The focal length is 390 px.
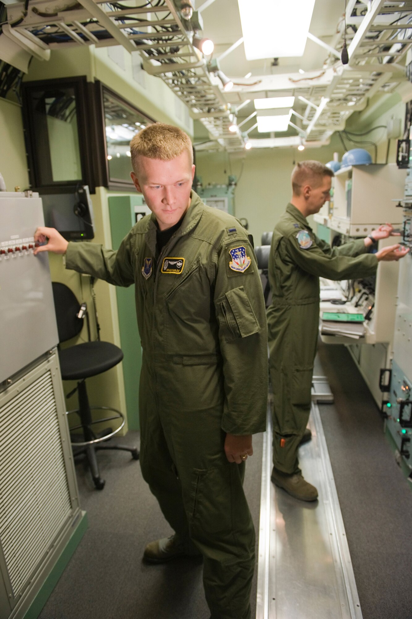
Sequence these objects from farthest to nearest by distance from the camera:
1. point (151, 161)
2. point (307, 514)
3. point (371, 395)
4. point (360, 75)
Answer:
point (371, 395)
point (360, 75)
point (307, 514)
point (151, 161)

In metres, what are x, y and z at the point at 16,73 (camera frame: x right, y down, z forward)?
(-1.12, -1.40, 2.33)

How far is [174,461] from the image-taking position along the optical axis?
1476mm

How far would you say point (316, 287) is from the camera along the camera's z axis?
2.26 meters

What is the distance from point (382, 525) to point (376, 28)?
8.27 ft

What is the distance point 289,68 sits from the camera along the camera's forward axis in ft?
16.5

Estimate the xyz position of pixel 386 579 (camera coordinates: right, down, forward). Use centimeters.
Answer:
(82, 123, 179)

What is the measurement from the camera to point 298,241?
2.14m

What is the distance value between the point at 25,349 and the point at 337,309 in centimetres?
276

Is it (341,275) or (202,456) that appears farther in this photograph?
(341,275)

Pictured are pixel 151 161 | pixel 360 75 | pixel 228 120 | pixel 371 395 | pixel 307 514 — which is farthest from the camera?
pixel 228 120

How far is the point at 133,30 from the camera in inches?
79.8

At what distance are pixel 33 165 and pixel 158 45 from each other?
111cm

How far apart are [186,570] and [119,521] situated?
0.53 m

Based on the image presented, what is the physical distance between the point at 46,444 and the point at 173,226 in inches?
45.6

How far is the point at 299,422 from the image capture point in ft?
7.53

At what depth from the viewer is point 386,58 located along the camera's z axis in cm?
250

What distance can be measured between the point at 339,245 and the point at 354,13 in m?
3.07

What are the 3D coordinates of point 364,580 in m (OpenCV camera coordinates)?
(0.72, 1.23, 1.79)

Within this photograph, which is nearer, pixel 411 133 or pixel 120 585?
pixel 120 585

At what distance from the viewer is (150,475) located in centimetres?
164

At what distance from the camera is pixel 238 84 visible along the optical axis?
340 centimetres

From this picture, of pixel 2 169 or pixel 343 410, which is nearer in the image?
pixel 2 169
